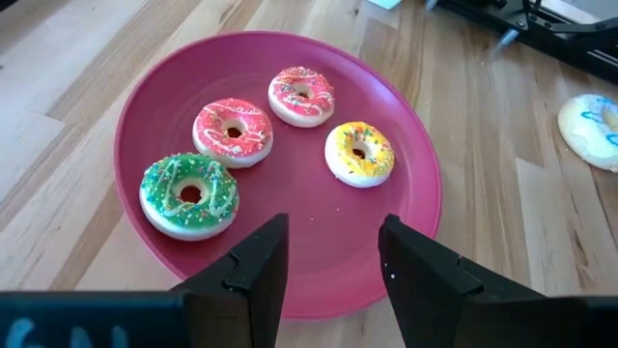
I need the distance between the fingertips and the larger donut @ (x=241, y=149).
(1) 377 millimetres
(2) 242 millimetres
(3) 100 millimetres
(4) 155 millimetres
3
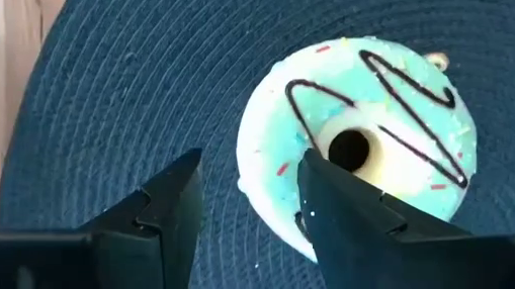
I need the distance between the fingertips and the mint-iced donut @ (x=357, y=101).
(1) 22 millimetres
(2) 40 millimetres
2
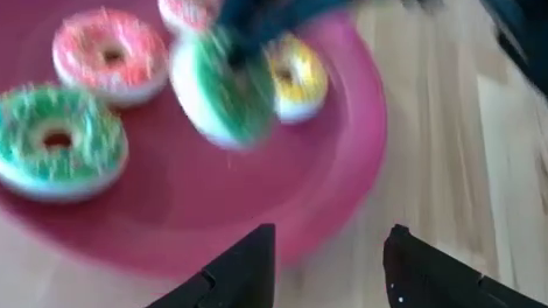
I need the distance between the fingertips and the green donut @ (x=238, y=92).
(1) 64 millimetres
(2) 234 millimetres
(3) 445 millimetres
(4) 123 millimetres
1
